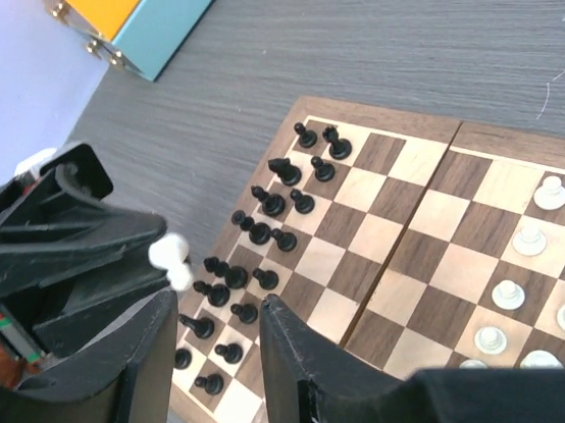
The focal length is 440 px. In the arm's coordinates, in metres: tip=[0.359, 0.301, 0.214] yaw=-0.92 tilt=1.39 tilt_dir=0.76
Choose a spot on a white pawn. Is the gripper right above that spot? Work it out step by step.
White pawn: at (552, 194)
Spot straight below the gripper: (361, 385)
Offset right in the picture ≈ 0.128 m
Offset up in the picture ≈ 0.090 m
Picture right, in the arm's axes = (cos(yaw), sin(yaw)) = (cos(-0.92), sin(-0.92)) = (0.606, -0.796)
Picture up, in the arm's axes = (-sin(yaw), cos(yaw)) = (0.796, 0.606)
Move = offset right × picture right + offset up × picture up = 0.128 × (0.606, -0.796) + 0.090 × (0.796, 0.606) = (0.149, -0.047) m
New position = tip + move = (0.359, 0.301) + (0.149, -0.047) = (0.508, 0.254) m
Distance to move = √(0.149² + (-0.047)²) = 0.156 m
Lined up (within 0.02 m)? 0.156 ≥ 0.02, so no
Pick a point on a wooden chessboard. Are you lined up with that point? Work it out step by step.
Wooden chessboard: at (399, 260)
Spot straight below the gripper: (361, 385)
Offset right in the picture ≈ 0.038 m
Offset up in the picture ≈ 0.077 m
Picture right, in the arm's axes = (cos(yaw), sin(yaw)) = (cos(-0.92), sin(-0.92)) = (0.606, -0.796)
Picture up, in the arm's axes = (-sin(yaw), cos(yaw)) = (0.796, 0.606)
Move = offset right × picture right + offset up × picture up = 0.038 × (0.606, -0.796) + 0.077 × (0.796, 0.606) = (0.084, 0.016) m
New position = tip + move = (0.359, 0.301) + (0.084, 0.016) = (0.443, 0.317) m
Distance to move = √(0.084² + 0.016²) = 0.086 m
Lined up (within 0.02 m)? 0.086 ≥ 0.02, so no
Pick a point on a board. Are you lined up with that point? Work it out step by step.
Board: at (348, 233)
Spot straight below the gripper: (361, 385)
Offset right in the picture ≈ 0.008 m (measured parallel to the ground, though from here the point appears left of the landing spot)
Offset up in the picture ≈ 0.106 m
Picture right, in the arm's axes = (cos(yaw), sin(yaw)) = (cos(-0.92), sin(-0.92)) = (0.606, -0.796)
Picture up, in the arm's axes = (-sin(yaw), cos(yaw)) = (0.796, 0.606)
Move = offset right × picture right + offset up × picture up = 0.008 × (0.606, -0.796) + 0.106 × (0.796, 0.606) = (0.089, 0.058) m
New position = tip + move = (0.359, 0.301) + (0.089, 0.058) = (0.448, 0.359) m
Distance to move = √(0.089² + 0.058²) = 0.106 m
Lined up (within 0.02 m)? 0.106 ≥ 0.02, so no
